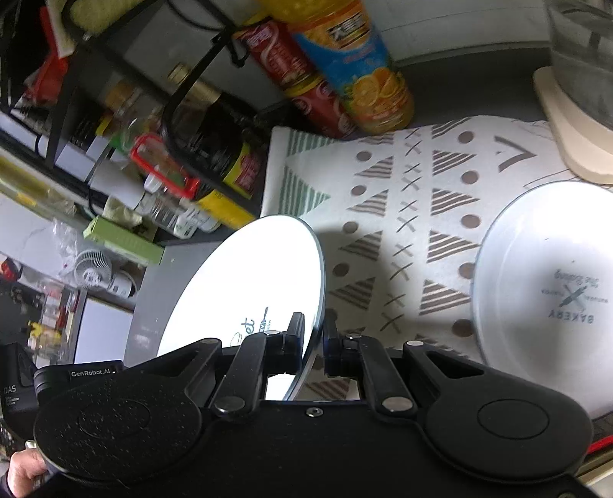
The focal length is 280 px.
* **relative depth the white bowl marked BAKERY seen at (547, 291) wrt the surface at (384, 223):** -10.9 cm
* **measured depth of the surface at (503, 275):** 17.7 cm
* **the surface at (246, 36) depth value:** 24.0 cm
